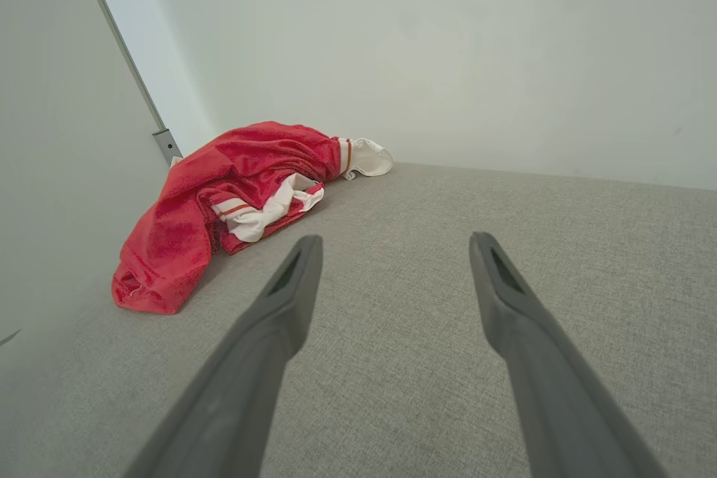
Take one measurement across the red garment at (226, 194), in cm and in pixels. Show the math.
Real span: about 26.8 cm
Opposite edges: (112, 291), (307, 127)
Span in pixels = sqrt((307 - 112)^2 + (291 - 127)^2) = 255 px
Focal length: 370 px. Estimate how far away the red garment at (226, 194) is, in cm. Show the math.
Depth = focal length * real span / span in pixels = 370 * 26.8 / 255 = 38.9 cm
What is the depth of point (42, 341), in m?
0.330
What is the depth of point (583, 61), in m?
0.500
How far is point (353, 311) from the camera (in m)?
0.263
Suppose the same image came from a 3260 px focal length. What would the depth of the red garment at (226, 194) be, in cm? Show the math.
Depth = focal length * real span / span in pixels = 3260 * 26.8 / 255 = 342.6 cm
